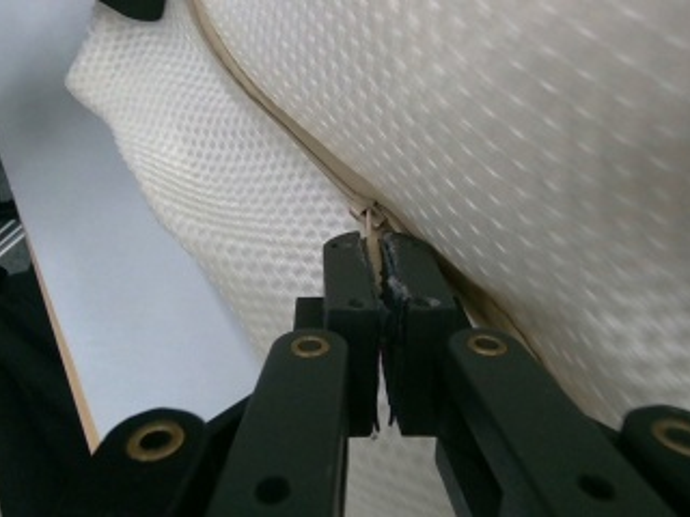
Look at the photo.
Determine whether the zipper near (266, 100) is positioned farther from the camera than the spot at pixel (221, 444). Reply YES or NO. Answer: YES
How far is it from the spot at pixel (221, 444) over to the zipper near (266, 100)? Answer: 4.5 in
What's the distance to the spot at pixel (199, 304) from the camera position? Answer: 7.8 in
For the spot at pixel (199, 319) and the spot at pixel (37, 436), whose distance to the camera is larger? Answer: The spot at pixel (37, 436)
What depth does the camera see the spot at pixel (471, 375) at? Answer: 2.5 in
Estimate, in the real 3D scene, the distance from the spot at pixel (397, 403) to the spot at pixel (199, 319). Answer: 5.2 in
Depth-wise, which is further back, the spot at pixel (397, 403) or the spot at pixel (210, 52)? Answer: The spot at pixel (210, 52)
